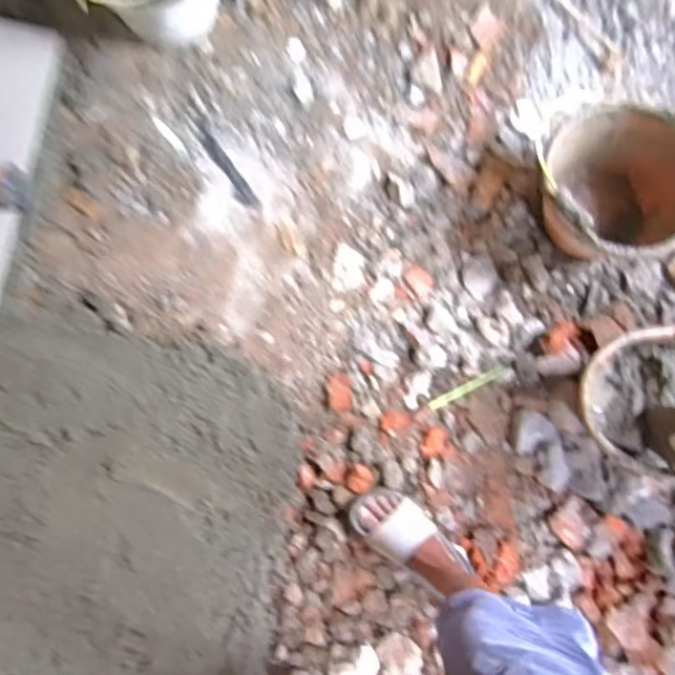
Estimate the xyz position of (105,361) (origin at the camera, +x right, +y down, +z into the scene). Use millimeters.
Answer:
(-437, 46, 1126)

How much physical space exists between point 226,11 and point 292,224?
0.459 m

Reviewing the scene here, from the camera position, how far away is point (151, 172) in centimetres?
120.7

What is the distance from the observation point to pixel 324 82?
123.1 cm

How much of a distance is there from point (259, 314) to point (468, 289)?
0.428m

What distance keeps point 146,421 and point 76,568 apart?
0.297 metres

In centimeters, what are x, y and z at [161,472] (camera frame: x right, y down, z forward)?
(-33.0, 25.4, 111.6)

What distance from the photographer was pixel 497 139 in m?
1.261

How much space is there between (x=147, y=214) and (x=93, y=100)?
0.855 ft

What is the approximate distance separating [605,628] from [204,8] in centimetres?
142.9

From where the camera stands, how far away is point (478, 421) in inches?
46.62

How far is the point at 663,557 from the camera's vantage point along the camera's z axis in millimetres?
1150

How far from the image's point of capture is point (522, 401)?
45.39 inches

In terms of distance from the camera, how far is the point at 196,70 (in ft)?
3.980

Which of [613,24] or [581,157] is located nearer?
[581,157]

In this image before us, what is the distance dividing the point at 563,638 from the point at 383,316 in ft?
2.167

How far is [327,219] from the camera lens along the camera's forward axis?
3.942ft

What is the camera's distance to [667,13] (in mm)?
1310

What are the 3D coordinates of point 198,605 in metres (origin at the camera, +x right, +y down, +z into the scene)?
(-0.259, 0.502, 1.112)

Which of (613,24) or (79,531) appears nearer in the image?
(79,531)
